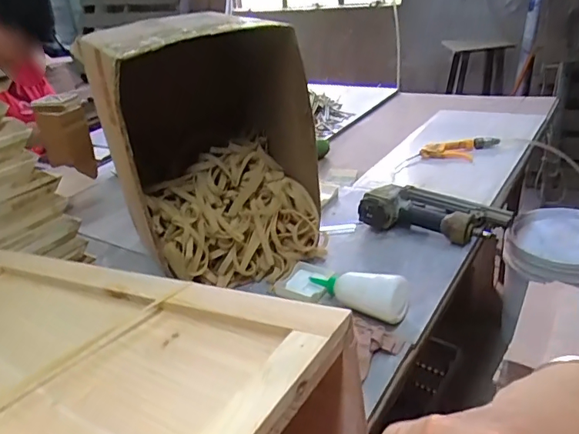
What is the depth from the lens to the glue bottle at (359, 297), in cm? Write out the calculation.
Edge pixels: (310, 281), (408, 290)
Real span across the view ~ 14.4 cm
Span in the image = sqrt((408 - 310)**2 + (290 - 281)**2) = 98 px
Focal length ~ 480 px
Depth = focal length * real span / span in the image = 480 * 14.4 / 98 = 70.5 cm
